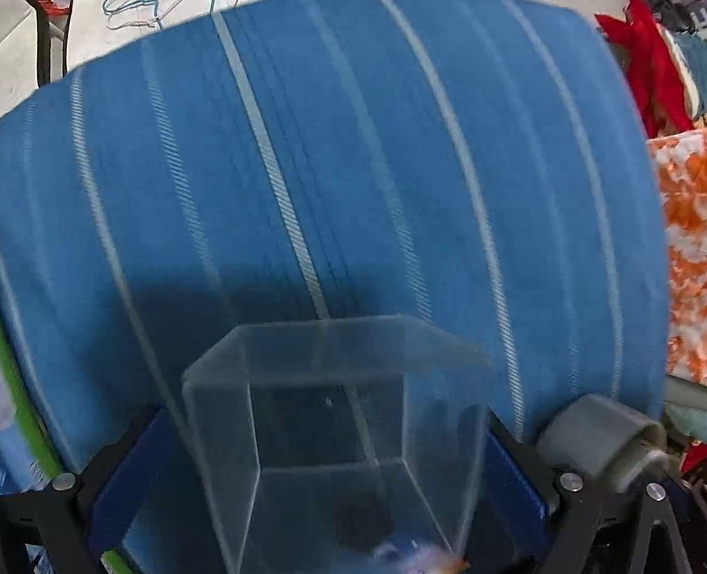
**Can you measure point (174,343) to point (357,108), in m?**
Point (174,343) and point (357,108) are 0.097 m apart.

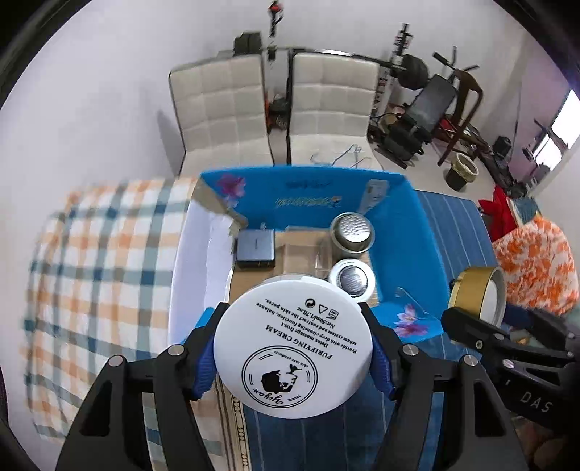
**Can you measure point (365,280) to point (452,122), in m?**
Point (365,280) and point (452,122) are 2.053 m apart.

